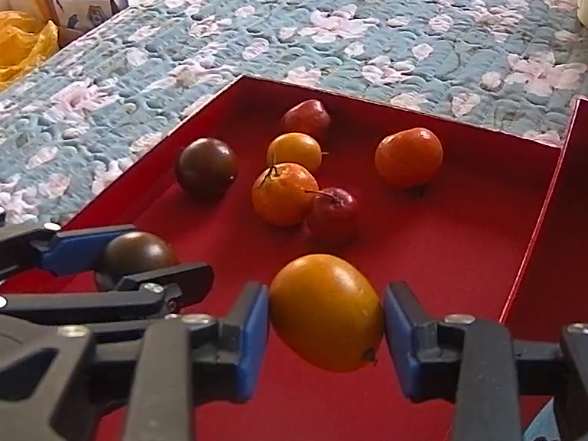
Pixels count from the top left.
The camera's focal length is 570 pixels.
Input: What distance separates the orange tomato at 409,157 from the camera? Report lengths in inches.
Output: I'd estimate 13.1 in.
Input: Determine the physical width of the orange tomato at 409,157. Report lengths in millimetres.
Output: I'd estimate 42 mm.
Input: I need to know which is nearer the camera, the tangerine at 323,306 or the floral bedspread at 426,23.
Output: The tangerine is nearer the lens.
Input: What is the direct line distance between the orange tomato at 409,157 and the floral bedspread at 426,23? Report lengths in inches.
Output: It comes to 9.2 in.
